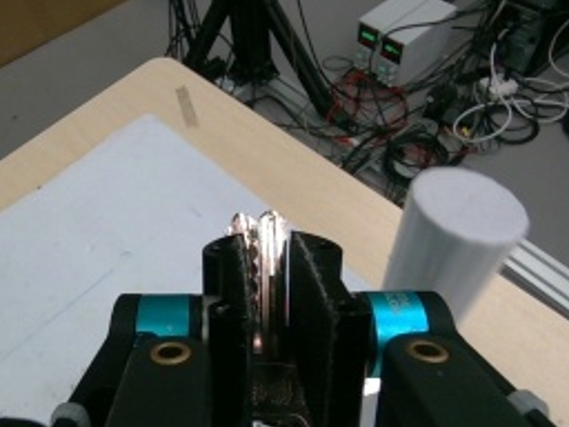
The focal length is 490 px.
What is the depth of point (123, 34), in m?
1.70
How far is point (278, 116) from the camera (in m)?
1.41
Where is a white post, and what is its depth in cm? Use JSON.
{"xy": [461, 241], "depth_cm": 8.0}
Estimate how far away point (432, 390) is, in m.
0.06
